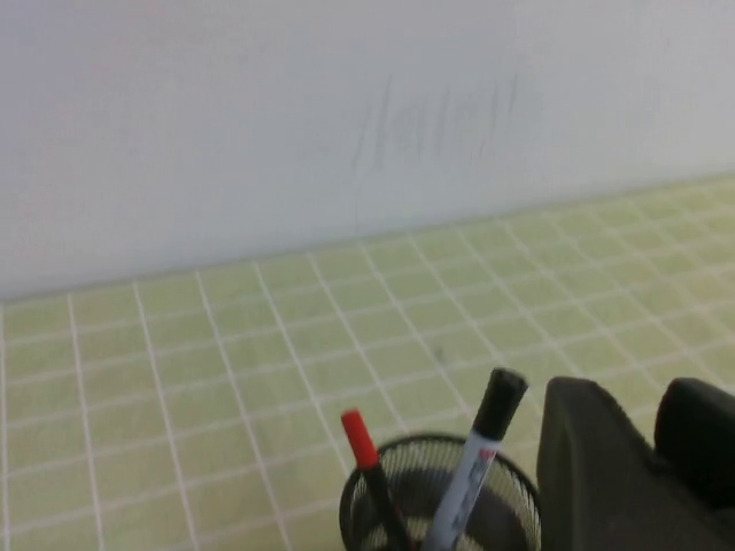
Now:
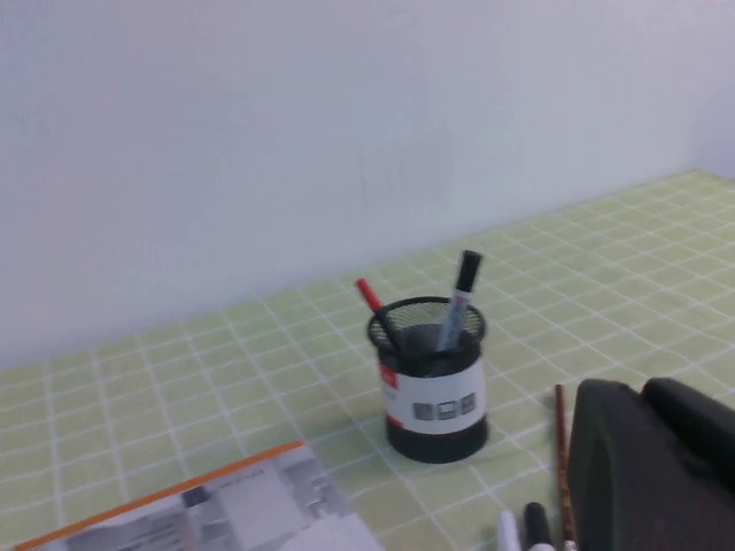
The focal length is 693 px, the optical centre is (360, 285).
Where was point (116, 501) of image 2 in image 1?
out of view
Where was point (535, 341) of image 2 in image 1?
hidden
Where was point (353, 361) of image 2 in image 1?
[311, 432]
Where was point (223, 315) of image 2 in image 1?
[136, 295]
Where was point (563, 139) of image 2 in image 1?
[658, 92]
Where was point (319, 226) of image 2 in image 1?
[296, 178]
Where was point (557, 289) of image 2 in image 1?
[622, 345]
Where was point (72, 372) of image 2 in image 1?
out of view
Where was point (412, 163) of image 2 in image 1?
[446, 103]
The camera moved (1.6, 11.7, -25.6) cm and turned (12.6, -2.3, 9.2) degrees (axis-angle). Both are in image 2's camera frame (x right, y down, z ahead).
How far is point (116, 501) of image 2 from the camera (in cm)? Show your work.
In image 1: out of view, so can't triangulate
Estimated depth ≈ 53.0 cm
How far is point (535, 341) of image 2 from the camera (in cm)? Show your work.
In image 1: hidden, so can't triangulate
Estimated depth ≈ 66.2 cm
